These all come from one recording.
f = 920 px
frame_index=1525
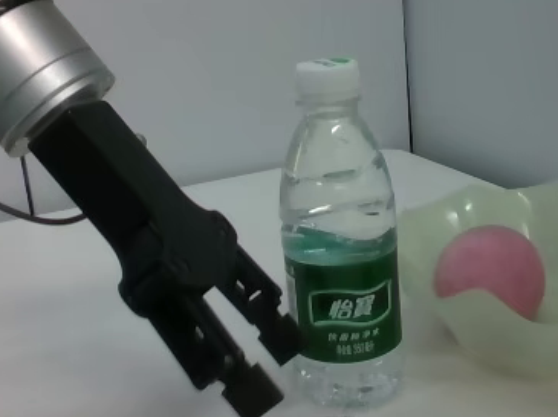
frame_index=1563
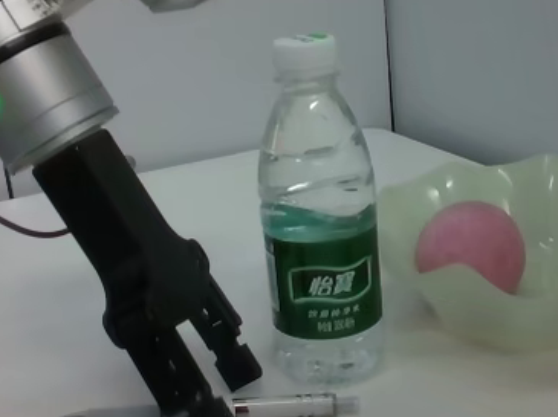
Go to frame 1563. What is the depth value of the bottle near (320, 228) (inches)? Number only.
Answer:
17.9
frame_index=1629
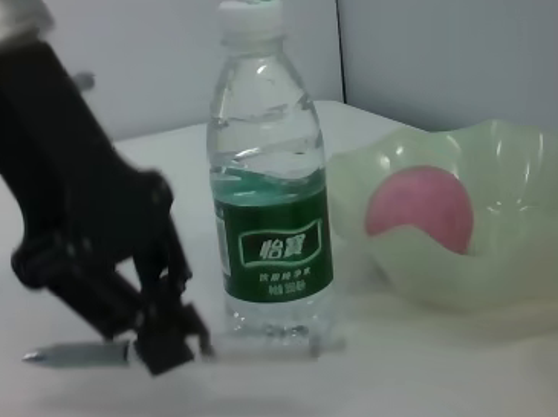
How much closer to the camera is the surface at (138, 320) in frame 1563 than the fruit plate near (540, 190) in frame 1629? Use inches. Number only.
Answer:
8.8
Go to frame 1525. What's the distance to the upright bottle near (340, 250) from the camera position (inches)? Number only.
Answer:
18.0
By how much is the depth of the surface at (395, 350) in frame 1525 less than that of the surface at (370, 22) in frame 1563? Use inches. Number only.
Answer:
19.4
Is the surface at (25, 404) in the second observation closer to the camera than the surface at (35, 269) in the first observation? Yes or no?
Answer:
Yes.
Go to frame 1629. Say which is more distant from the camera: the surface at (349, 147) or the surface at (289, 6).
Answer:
surface at (289, 6)
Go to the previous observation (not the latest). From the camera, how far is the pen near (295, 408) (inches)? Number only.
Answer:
18.0
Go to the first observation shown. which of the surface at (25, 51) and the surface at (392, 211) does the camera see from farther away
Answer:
surface at (392, 211)
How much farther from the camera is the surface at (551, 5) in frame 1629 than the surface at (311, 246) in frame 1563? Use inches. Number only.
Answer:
8.9
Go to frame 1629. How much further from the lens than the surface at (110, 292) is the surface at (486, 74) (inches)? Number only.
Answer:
15.8
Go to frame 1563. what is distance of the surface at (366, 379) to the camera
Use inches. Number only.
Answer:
19.2
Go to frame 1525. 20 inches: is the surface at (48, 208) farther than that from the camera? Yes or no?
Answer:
Yes.
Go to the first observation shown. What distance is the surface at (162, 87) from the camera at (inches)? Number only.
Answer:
35.9
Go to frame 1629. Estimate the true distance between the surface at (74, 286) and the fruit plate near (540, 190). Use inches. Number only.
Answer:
14.2
